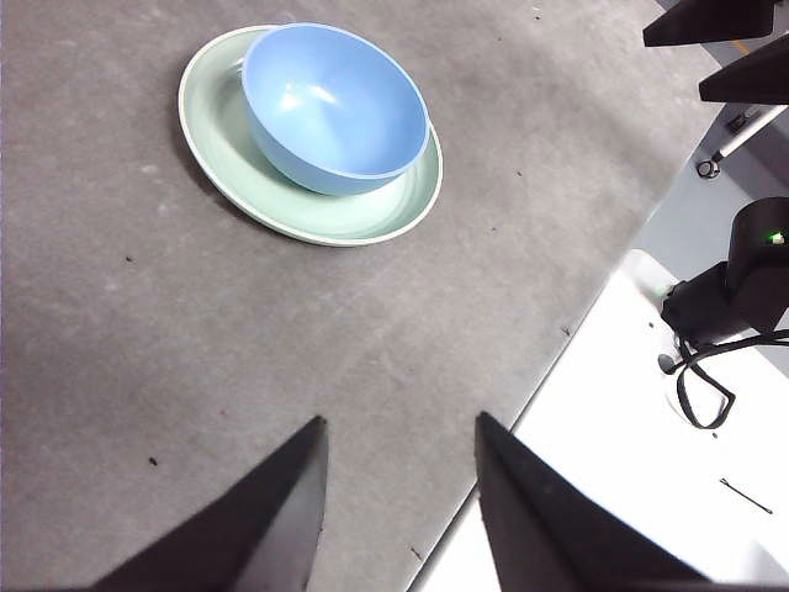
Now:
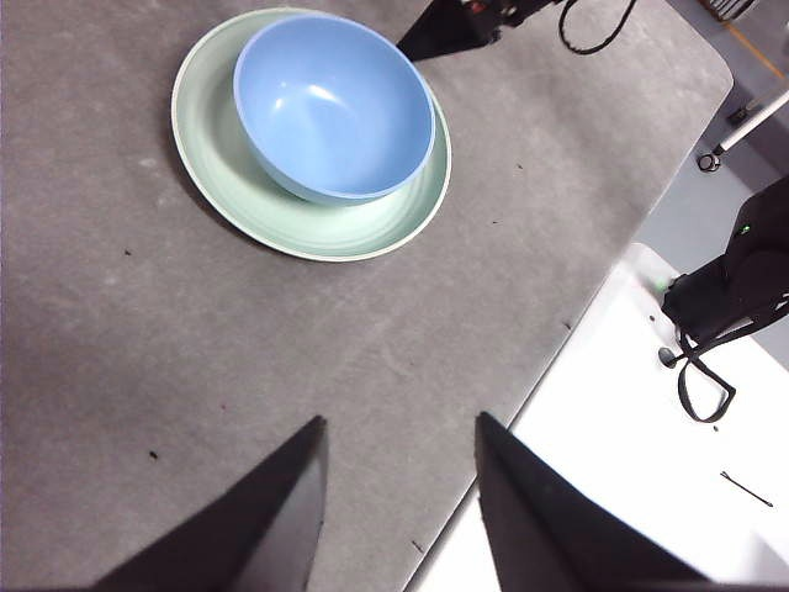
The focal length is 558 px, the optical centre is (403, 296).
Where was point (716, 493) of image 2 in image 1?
[716, 501]
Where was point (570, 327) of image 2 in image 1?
[569, 334]
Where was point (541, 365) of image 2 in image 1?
[541, 372]
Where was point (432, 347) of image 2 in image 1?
[431, 353]
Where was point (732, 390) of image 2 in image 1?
[732, 396]
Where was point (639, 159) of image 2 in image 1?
[638, 166]
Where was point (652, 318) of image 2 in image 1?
[652, 325]
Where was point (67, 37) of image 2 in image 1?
[69, 45]
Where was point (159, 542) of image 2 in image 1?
on the gripper
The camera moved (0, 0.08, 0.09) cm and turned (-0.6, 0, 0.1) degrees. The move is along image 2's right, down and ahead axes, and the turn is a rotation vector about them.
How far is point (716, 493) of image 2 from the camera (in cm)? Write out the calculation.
In image 1: (716, 501)
Lens distortion: small
With the camera's turn undone = (716, 501) rotated by (0.6, 0, -0.1) degrees = (715, 494)
Parallax in x = 715 - 716 = -1 px, too small to triangulate
Depth by eye ~ 45.1 cm
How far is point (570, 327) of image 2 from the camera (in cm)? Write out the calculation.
In image 1: (569, 334)
Lens distortion: small
With the camera's turn undone = (569, 334) rotated by (0.6, 0, -0.1) degrees = (569, 328)
Parallax in x = 569 - 570 = -1 px, too small to triangulate
Depth by eye ~ 46.6 cm
